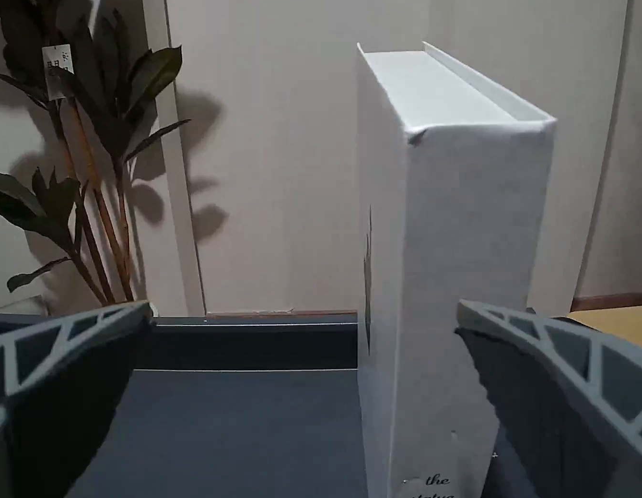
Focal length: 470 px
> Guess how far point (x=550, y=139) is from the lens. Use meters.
Point (x=550, y=139) appears at a camera distance of 0.121 meters.
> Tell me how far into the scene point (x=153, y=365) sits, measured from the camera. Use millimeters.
In camera coordinates, point (x=153, y=365) has a depth of 406 millimeters.
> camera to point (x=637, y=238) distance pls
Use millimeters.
The estimated depth of point (x=637, y=238) from the camera is 1688 millimeters.
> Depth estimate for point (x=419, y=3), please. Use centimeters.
The distance between the lens and point (x=419, y=3) is 126.0 centimeters.
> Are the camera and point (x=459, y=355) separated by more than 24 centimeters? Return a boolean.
False
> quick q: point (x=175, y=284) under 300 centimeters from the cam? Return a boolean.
True
